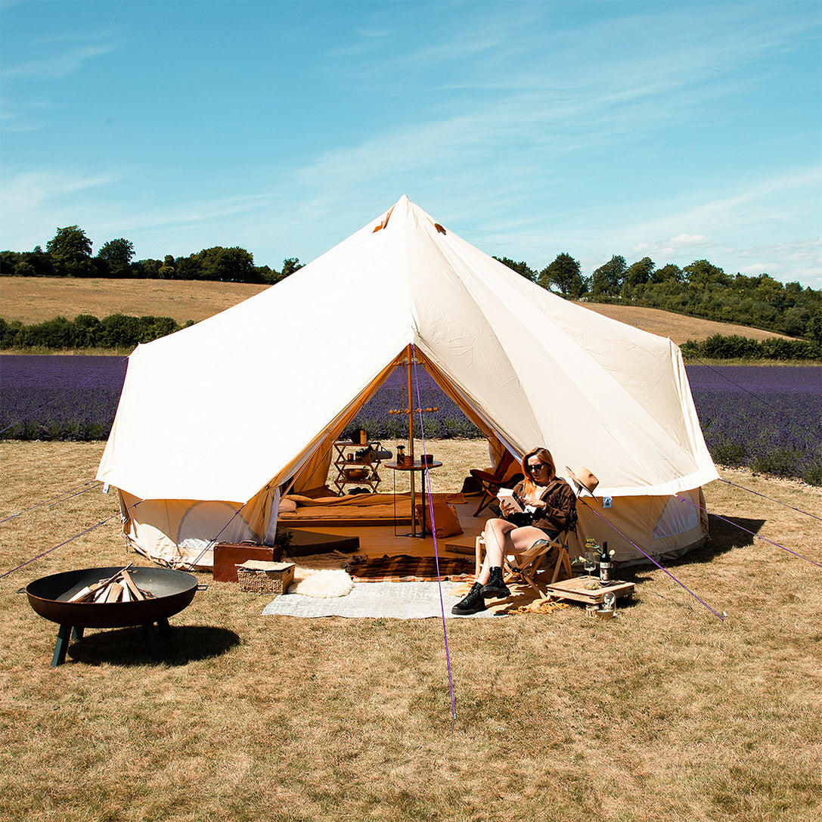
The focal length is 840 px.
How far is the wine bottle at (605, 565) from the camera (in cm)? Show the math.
Endpoints: (605, 540), (605, 585)
Physical span ≈ 29.5 cm
Span in pixels = 585 - 540 = 45 px
Depth = focal length · physical span / span in pixels = 840 · 29.5 / 45 = 550.7 cm
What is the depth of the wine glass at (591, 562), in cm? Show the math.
Endpoints: (592, 549), (588, 575)
Physical span ≈ 18.2 cm
Span in pixels = √((592 - 588)² + (575 - 549)²) = 26 px
Depth = focal length · physical span / span in pixels = 840 · 18.2 / 26 = 588.0 cm
